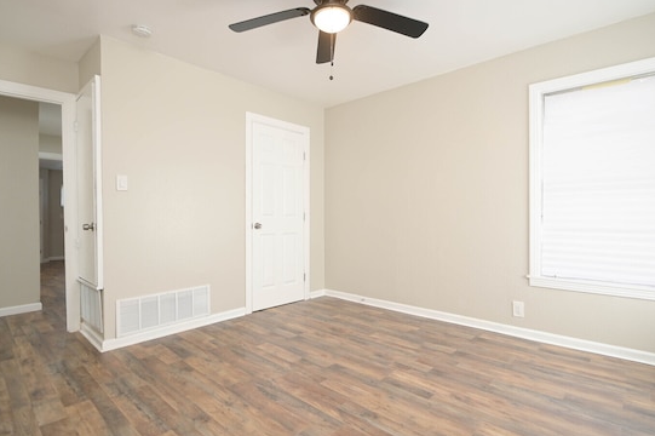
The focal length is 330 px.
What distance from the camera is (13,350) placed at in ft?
9.07

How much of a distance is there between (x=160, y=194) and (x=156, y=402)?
1.83m

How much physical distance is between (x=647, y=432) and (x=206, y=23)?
12.6 ft

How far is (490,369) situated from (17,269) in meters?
5.05

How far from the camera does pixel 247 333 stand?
3.21 m

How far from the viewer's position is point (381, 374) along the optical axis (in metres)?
2.40

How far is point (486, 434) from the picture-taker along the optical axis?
1765 millimetres

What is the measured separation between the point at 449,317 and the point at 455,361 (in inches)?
38.6

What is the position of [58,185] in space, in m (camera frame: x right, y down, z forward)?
(-6.87, -0.83, 8.38)

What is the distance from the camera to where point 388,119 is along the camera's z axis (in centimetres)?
409

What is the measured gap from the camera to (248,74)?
361 cm

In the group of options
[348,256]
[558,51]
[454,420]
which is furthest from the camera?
[348,256]

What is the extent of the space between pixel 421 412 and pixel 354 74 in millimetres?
3150

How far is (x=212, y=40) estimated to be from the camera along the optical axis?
113 inches

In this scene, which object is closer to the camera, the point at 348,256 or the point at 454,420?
the point at 454,420

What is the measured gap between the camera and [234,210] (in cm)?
373

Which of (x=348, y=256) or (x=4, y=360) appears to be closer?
(x=4, y=360)

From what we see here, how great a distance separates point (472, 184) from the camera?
11.2 feet

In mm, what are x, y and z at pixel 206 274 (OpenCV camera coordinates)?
(-1275, 589, 3489)

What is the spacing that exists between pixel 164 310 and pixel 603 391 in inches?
136

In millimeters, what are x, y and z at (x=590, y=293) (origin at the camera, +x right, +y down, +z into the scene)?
(2171, 624, 2817)

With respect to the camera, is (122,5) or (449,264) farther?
(449,264)

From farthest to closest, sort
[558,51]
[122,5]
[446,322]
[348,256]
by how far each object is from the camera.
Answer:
[348,256]
[446,322]
[558,51]
[122,5]
